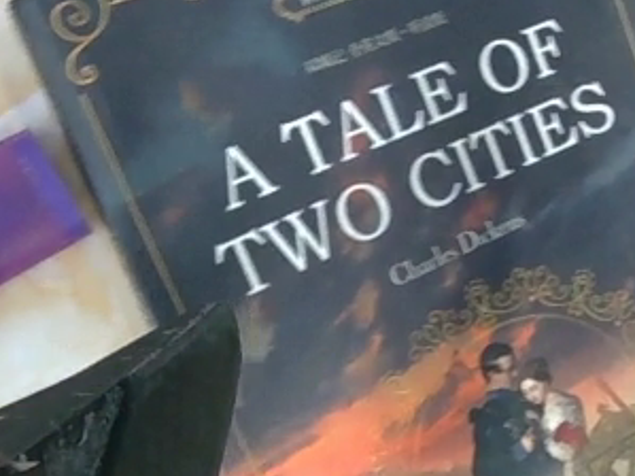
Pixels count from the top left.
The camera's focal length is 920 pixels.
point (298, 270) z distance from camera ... 0.21 metres
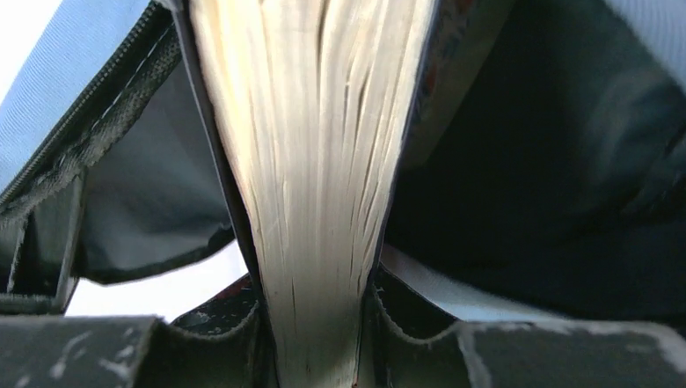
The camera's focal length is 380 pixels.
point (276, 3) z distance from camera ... 0.05 metres
